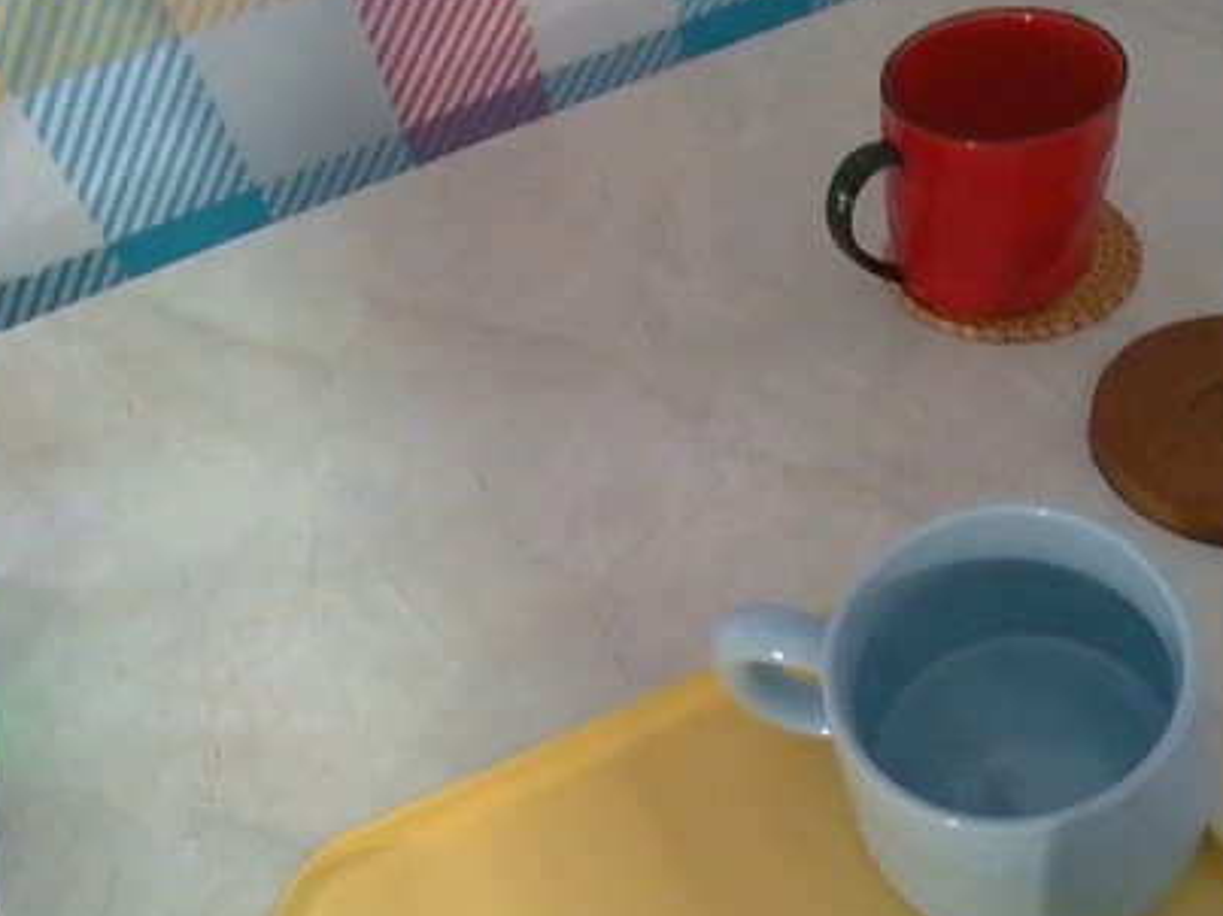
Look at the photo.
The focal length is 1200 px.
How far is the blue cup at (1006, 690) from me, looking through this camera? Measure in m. 0.370 m
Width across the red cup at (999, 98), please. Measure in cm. 8.4 cm
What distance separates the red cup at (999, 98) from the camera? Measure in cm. 47.1 cm
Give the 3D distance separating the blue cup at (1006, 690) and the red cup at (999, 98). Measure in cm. 25.1 cm
